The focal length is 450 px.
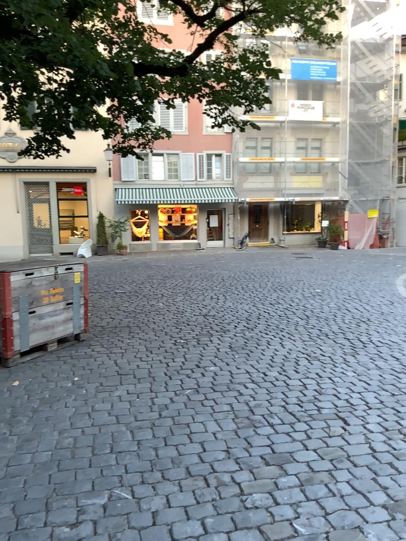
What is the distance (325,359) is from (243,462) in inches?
87.2

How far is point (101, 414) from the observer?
130 inches

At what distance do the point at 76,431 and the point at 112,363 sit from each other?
1.45 meters

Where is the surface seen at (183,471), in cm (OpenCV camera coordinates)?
(-10, 118, 255)

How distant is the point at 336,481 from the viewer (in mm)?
2441

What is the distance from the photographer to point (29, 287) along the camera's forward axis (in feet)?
15.3

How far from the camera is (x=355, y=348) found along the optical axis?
4.91 meters

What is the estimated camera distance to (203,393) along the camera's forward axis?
3.72m

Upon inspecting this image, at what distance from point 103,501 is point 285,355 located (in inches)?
111

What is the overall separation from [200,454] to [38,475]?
0.94m

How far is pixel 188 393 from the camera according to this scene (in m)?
3.72

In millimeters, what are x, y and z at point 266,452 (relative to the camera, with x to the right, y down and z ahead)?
(395, 1154, 2754)

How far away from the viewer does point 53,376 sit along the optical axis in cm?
410

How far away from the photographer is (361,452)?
275 centimetres

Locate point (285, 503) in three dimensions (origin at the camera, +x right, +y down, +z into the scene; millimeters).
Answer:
(420, 1202, 2258)

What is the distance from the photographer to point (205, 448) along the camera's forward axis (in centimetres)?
281
